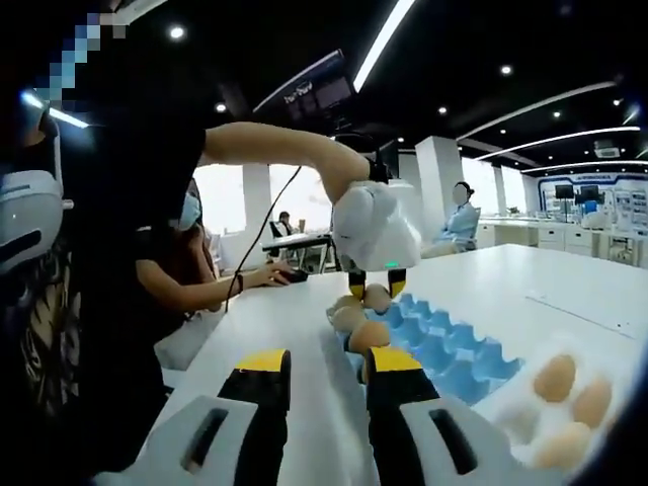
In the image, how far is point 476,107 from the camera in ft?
7.940

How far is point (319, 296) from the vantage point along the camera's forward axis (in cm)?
47.3

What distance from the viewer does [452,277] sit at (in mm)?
472

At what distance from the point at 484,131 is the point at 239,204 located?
576.5cm

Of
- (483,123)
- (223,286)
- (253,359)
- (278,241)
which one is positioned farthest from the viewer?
(483,123)

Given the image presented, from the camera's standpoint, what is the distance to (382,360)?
93mm

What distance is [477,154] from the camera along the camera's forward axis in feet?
14.532

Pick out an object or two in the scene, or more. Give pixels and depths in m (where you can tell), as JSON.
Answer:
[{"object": "blue egg tray", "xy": [451, 349], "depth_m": 0.170}, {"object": "seated person", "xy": [186, 263]}, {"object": "white tray", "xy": [501, 404]}, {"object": "white table", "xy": [566, 282]}]

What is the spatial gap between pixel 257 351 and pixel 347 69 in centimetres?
91.3

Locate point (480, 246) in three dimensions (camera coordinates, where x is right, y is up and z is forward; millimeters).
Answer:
(2251, 52, 2568)

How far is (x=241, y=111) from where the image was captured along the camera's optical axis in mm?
2615

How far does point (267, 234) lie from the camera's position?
444.5cm

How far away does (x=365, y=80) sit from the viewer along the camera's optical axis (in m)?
1.939

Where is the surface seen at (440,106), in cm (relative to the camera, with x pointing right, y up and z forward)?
(189.2, 240.5, 259.9)

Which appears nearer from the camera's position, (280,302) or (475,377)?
(475,377)

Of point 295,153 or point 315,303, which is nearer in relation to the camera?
point 295,153

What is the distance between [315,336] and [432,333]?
0.552 feet

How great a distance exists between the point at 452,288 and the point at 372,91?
3.334 metres
